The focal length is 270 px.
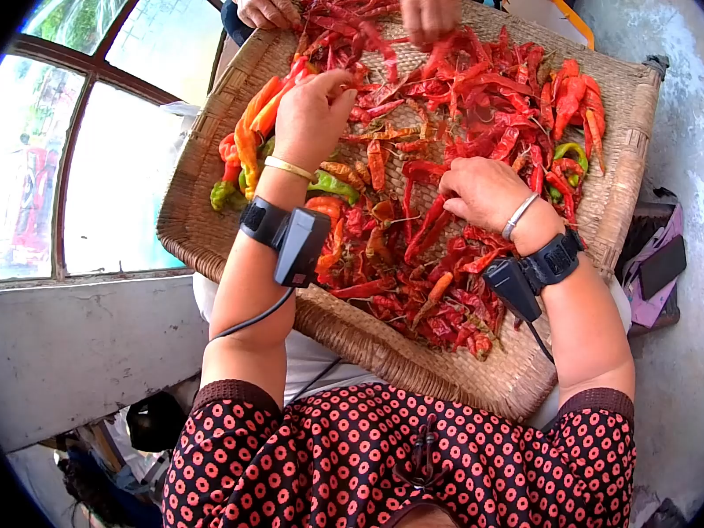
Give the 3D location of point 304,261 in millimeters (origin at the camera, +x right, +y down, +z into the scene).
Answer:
(-40, -2, 228)

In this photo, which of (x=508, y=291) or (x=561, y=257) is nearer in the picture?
(x=561, y=257)

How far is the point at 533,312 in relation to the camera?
0.214 metres

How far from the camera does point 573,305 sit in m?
0.180

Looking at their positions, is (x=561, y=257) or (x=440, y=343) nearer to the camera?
(x=561, y=257)

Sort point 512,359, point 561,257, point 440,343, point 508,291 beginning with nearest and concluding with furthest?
point 561,257
point 508,291
point 512,359
point 440,343

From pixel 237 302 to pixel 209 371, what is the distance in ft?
0.243

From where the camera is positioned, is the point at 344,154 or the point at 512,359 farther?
the point at 344,154

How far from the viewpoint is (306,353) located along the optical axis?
0.376 metres

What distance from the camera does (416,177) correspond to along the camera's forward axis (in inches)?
12.72

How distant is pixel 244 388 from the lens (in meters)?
0.208

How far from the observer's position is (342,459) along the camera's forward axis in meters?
0.185

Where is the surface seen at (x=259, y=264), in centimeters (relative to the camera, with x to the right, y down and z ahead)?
(-8.4, 0.0, 23.9)

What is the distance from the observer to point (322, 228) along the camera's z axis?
0.221 metres

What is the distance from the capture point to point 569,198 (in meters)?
0.250

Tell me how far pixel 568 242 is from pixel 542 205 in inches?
1.64

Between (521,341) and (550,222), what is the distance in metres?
0.172

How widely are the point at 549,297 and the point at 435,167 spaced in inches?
7.78

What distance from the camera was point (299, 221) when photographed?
218 millimetres

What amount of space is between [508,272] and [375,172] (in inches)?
8.17

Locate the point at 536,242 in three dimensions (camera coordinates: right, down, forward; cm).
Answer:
(15.9, -1.8, 19.5)

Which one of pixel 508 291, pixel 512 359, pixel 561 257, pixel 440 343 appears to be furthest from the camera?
pixel 440 343

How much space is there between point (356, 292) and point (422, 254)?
0.101m
